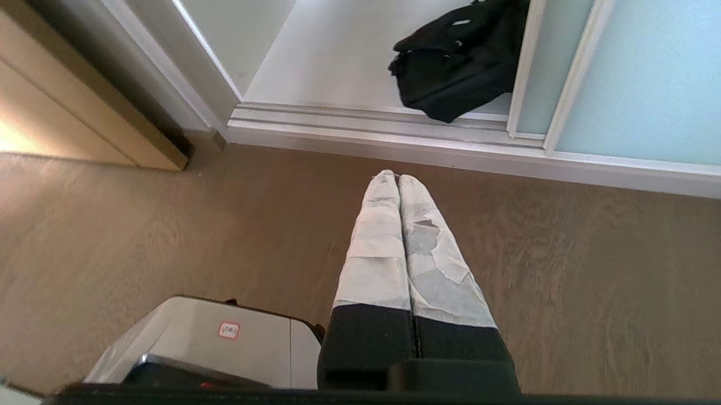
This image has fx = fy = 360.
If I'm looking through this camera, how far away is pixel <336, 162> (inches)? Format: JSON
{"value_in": 37.6}
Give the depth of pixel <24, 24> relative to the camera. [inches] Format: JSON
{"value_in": 25.7}
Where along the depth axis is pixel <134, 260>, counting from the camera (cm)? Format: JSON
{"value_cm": 93.3}
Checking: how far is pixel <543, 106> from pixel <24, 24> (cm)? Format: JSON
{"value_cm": 97.4}
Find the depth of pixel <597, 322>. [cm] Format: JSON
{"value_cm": 67.1}
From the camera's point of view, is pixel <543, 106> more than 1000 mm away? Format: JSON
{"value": false}
